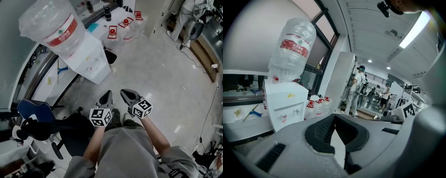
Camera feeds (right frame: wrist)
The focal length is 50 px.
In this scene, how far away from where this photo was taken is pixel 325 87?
152.2 cm

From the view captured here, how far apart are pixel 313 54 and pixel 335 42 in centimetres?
97.4

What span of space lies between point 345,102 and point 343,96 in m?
0.66

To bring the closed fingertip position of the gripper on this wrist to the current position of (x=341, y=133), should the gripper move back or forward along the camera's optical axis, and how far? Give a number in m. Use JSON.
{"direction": "back", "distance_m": 0.030}

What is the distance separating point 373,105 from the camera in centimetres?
342.7

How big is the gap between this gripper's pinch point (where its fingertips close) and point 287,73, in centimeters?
36.5

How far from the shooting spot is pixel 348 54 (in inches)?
50.90

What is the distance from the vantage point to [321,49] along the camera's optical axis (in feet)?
3.92

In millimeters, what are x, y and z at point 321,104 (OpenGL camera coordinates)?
(-278, -356, -1100)

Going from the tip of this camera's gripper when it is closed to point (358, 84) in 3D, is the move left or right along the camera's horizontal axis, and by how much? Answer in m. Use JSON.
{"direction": "right", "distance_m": 0.710}

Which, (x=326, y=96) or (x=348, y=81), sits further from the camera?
(x=348, y=81)

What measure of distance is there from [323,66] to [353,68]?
108.8 centimetres

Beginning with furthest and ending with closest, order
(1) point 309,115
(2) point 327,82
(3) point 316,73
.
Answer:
(2) point 327,82 > (3) point 316,73 > (1) point 309,115

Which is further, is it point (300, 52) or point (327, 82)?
point (327, 82)

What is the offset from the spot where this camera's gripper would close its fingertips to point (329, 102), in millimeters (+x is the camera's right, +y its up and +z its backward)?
(-132, -316, -1225)

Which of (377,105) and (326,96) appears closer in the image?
(326,96)

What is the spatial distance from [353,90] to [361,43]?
215.6 centimetres

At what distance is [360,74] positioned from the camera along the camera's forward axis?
1516 millimetres

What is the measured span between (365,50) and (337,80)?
2.42 metres

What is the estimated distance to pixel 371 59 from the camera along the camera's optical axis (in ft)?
7.34

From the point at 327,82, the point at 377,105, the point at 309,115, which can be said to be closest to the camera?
the point at 309,115

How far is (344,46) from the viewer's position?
1536 millimetres

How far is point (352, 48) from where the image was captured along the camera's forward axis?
223.7 centimetres

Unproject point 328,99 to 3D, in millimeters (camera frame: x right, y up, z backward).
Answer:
(-160, -297, -1339)

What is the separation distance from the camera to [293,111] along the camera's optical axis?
35.4 centimetres

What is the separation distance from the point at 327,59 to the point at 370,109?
305.2cm

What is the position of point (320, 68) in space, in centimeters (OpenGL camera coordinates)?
(-43.8, 60.4, -149.8)
